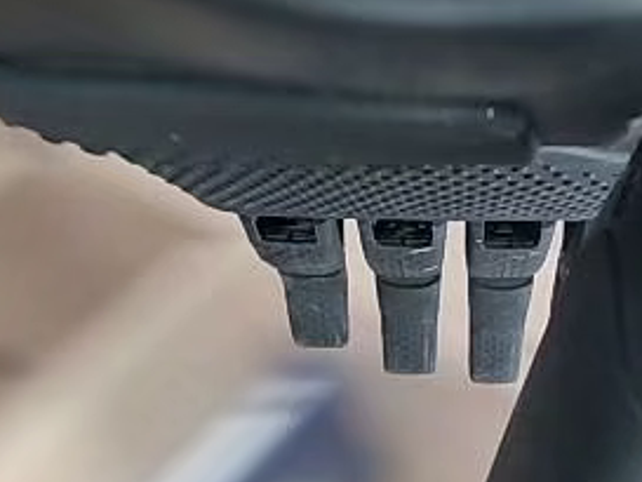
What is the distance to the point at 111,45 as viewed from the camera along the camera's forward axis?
6.1cm

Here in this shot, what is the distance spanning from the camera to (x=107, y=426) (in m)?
0.402

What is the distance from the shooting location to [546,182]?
0.299 ft

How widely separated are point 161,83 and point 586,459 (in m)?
0.047

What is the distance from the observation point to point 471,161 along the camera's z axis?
0.214 ft

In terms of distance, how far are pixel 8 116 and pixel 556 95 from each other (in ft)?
0.158

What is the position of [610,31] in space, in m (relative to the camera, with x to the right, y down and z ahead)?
(0.020, -0.015, 0.049)

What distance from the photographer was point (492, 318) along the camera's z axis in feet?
0.482

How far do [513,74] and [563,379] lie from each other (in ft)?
0.086

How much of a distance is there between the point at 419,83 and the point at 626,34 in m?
0.016

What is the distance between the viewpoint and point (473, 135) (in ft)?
0.201

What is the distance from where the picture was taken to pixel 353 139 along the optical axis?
0.066 m

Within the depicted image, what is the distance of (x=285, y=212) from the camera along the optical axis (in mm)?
114

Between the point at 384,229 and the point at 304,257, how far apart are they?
16 millimetres

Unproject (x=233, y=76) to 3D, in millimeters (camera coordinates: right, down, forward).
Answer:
(-6, -13, 61)

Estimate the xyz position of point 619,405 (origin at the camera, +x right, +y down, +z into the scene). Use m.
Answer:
(0.024, 0.013, 0.053)

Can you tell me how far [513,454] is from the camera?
67mm
